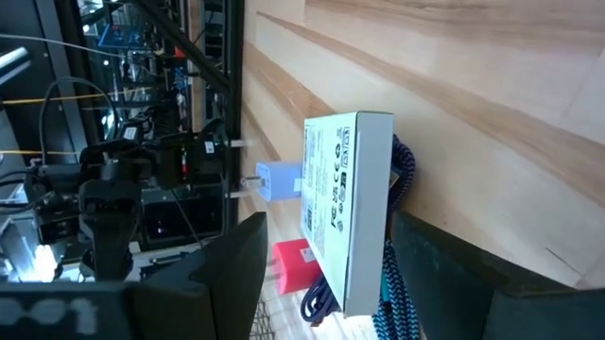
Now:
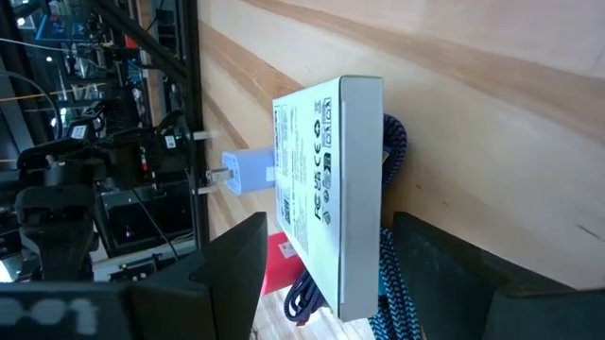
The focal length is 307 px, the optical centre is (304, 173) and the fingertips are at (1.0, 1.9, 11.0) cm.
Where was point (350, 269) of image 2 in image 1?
[356, 269]
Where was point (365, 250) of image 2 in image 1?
[370, 254]
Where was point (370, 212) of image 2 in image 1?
[376, 223]
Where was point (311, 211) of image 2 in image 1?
[328, 220]
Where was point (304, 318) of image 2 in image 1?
[319, 320]
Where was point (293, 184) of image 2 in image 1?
[316, 196]
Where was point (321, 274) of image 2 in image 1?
[334, 277]
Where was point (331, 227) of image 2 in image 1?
[343, 234]
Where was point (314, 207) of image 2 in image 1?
[331, 216]
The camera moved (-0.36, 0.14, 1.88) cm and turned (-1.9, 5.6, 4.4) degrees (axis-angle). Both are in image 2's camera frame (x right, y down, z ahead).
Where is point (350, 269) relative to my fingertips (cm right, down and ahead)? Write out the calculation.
Match in image 1: (356, 269)
Lens distortion: small
Corrected for the turn = (356, 269) rotated by (1.9, -5.6, -4.4) degrees = (332, 254)
Parallax in x = 332 - 350 = -18 px
Pixels from centre = 332 - 304 = 28 px
Depth = (focal length * move right - pixels from centre * move ahead) / parallax = (307 * (-0.36) - 28 * 1.88) / (-18) = (-110.52 - 52.64) / (-18) = -163.16 / (-18) = 9.1 cm
Right of the camera = (x - centre x) * depth / focal length = (350 - 304) * 9.1 / 307 = 1.4 cm
Down from the camera = (y - centre y) * depth / focal length = (269 - 173) * 9.1 / 307 = 2.8 cm
Offset = (right, down, depth) - fingertips = (1.4, 2.8, 9.1) - (1.0, 1.9, 11.0) = (0.4, 0.9, -1.9) cm
Would the fingertips close on that exact spot? yes
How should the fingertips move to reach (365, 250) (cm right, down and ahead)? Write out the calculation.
Match in image 1: (370, 254)
Lens distortion: small
Corrected for the turn = (370, 254) rotated by (1.9, -5.6, -4.4) degrees = (344, 238)
Parallax in x = 344 - 365 = -21 px
Pixels from centre = 344 - 304 = 40 px
Depth = (focal length * move right - pixels from centre * move ahead) / parallax = (307 * (-0.36) - 40 * 1.88) / (-21) = (-110.52 - 75.2) / (-21) = -185.72 / (-21) = 8.8 cm
Right of the camera = (x - centre x) * depth / focal length = (365 - 304) * 8.8 / 307 = 1.7 cm
Down from the camera = (y - centre y) * depth / focal length = (250 - 173) * 8.8 / 307 = 2.2 cm
Offset = (right, down, depth) - fingertips = (1.7, 2.2, 8.8) - (1.0, 1.9, 11.0) = (0.7, 0.3, -2.2) cm
Would the fingertips close on that exact spot? yes
